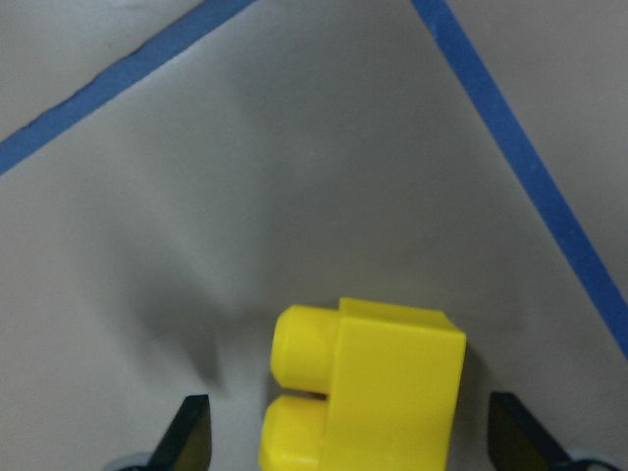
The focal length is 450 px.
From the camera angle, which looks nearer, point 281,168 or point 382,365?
point 382,365

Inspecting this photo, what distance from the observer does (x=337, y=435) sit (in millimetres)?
127

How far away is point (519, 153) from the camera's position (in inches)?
6.13

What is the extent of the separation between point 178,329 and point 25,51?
0.110 m

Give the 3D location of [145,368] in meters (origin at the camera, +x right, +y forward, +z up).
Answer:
(-0.062, 0.162, -0.048)

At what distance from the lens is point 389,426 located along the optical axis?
0.126 meters

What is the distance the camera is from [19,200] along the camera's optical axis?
15.9 centimetres

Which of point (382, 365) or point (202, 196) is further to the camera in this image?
point (202, 196)

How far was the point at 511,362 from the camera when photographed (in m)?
0.160

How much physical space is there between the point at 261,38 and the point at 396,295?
10.0cm

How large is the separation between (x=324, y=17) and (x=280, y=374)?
11.8cm

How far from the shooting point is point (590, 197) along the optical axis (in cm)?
15.6

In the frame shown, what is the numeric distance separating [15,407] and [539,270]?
7.62 inches

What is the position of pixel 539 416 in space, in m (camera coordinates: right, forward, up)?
(0.079, 0.161, -0.065)

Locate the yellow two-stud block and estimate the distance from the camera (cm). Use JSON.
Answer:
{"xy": [393, 384], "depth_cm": 12.6}

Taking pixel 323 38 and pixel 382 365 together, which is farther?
pixel 323 38

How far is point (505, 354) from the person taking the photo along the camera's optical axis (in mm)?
160

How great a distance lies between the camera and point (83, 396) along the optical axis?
0.534 ft
